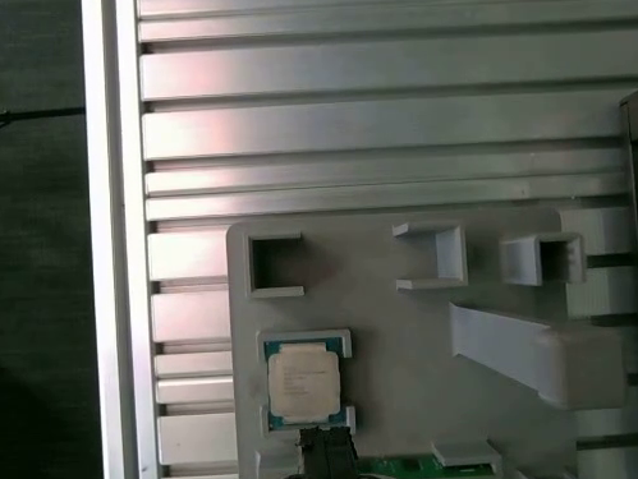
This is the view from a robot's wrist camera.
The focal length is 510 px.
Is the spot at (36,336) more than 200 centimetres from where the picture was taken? no
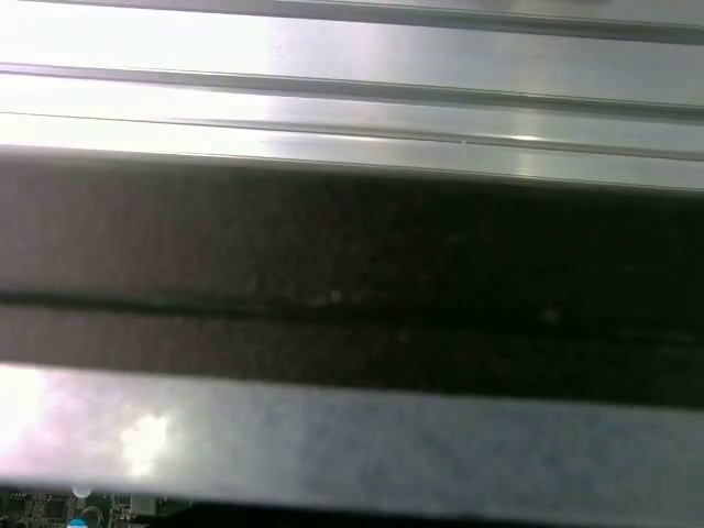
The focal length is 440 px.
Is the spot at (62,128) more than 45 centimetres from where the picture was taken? no
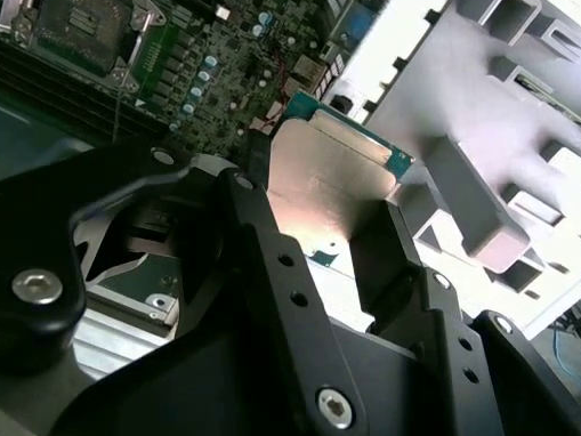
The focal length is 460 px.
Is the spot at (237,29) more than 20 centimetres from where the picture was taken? yes
